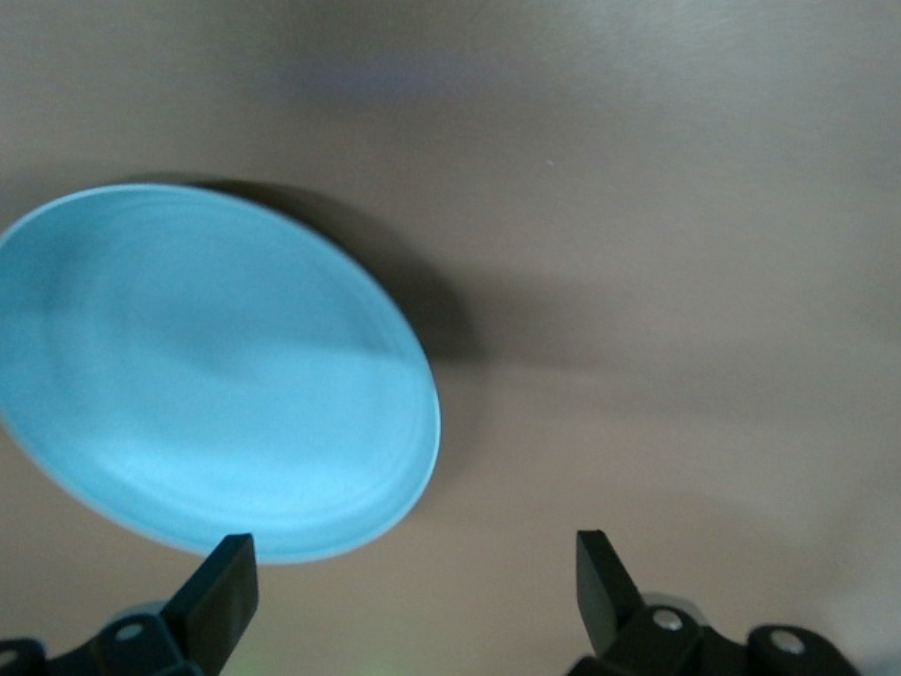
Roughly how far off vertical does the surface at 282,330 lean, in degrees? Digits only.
88
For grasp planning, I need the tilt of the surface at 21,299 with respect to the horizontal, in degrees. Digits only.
28
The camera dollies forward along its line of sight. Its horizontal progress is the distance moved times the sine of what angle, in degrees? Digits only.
31
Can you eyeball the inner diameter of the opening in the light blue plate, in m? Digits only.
0.193
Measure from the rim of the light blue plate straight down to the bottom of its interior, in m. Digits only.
0.016
